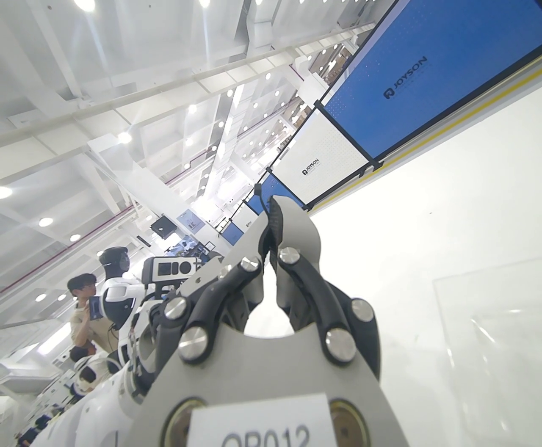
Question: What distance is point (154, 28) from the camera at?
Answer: 5.00 m

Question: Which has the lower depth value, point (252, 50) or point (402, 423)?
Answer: point (402, 423)

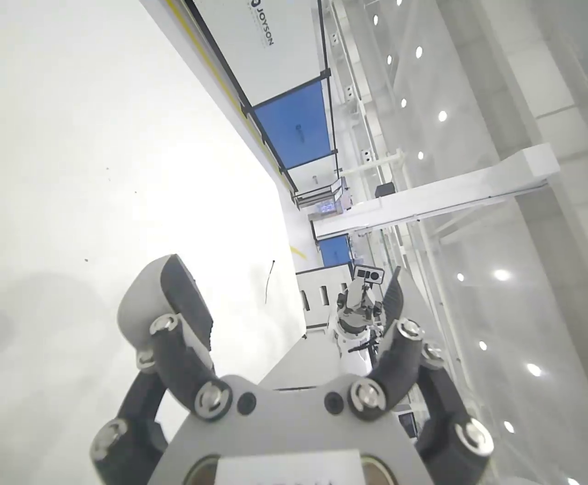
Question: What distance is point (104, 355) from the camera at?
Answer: 0.16 m

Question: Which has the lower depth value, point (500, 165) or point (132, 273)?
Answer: point (132, 273)

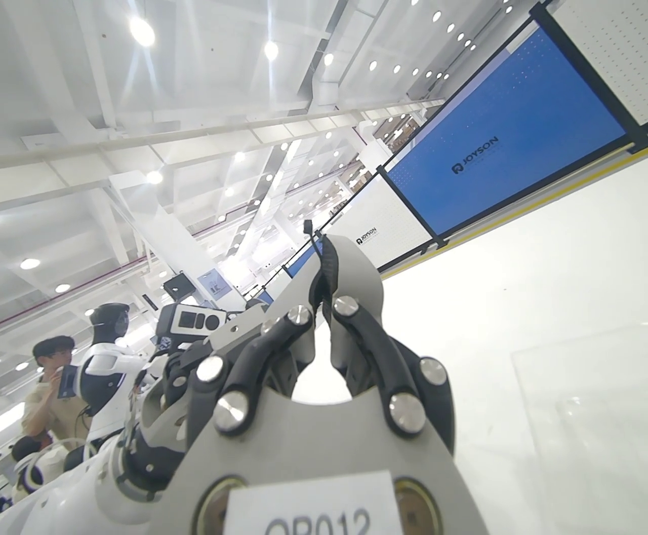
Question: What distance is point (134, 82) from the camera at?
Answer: 4.80 m

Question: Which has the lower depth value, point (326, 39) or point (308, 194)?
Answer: point (326, 39)

